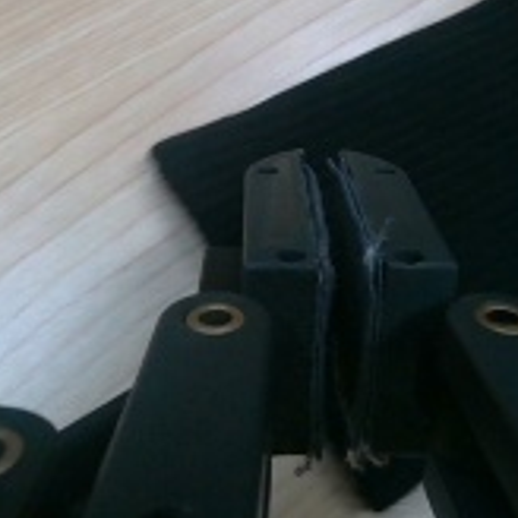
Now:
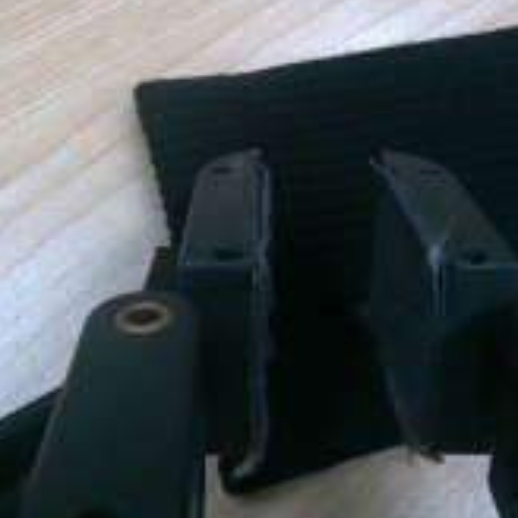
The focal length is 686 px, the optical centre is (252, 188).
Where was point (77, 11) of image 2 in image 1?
[42, 41]
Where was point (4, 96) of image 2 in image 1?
out of view
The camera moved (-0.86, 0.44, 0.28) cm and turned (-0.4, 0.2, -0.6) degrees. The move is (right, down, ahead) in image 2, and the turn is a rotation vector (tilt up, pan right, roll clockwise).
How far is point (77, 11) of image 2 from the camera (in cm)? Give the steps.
Match in image 1: (42, 41)
Lens distortion: small
Without the rotation = (42, 41) rotated by (0.4, -0.2, 0.6) degrees = (41, 34)
Parallax in x = 41 − 77 = -36 px
Pixels from centre = 41 − 252 = -211 px
Depth = (focal length × move right − pixels from centre × move ahead) / parallax = (686 × (-0.86) − (-211) × 0.28) / (-36) = (-589.96 − (-59.08)) / (-36) = -530.88 / (-36) = 14.7 cm
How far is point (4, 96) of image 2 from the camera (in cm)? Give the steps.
Match in image 1: out of view, so can't triangulate
Estimated depth ≈ 13.7 cm
